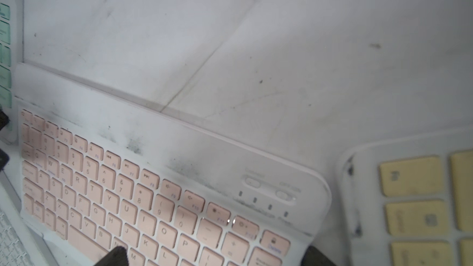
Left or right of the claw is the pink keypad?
left
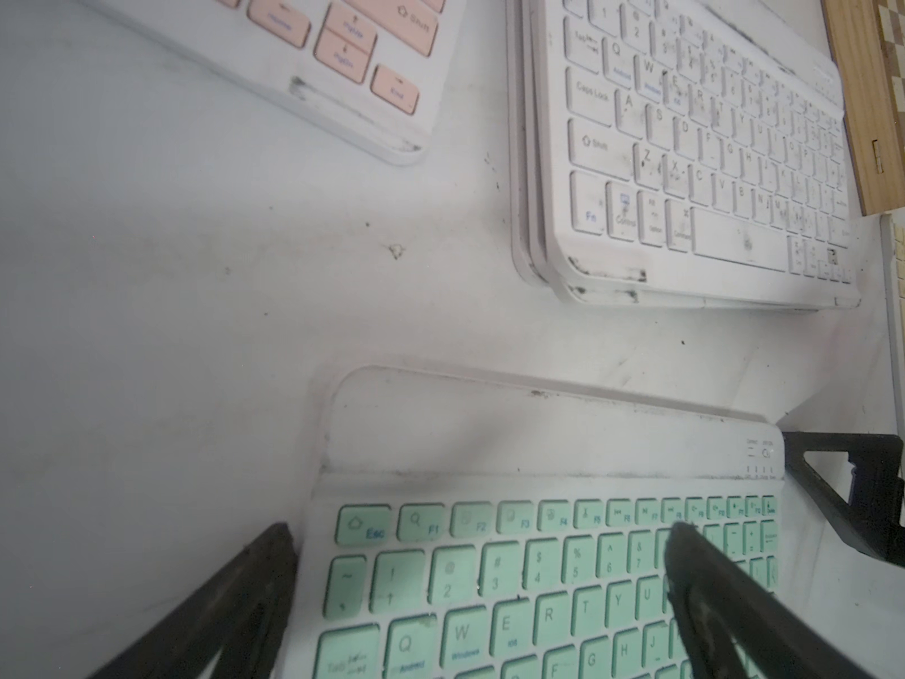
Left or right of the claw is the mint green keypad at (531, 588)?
right
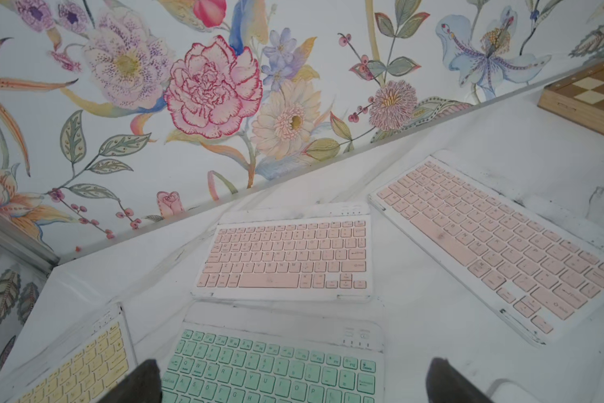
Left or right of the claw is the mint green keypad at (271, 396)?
left
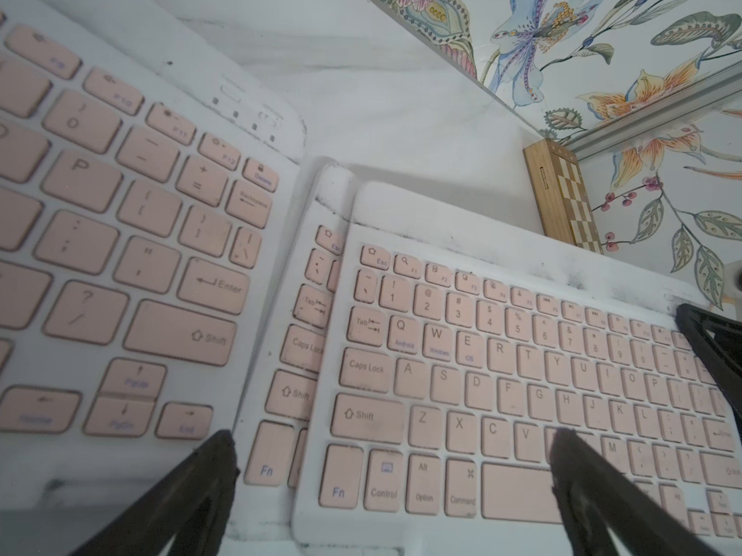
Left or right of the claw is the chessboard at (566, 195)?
right
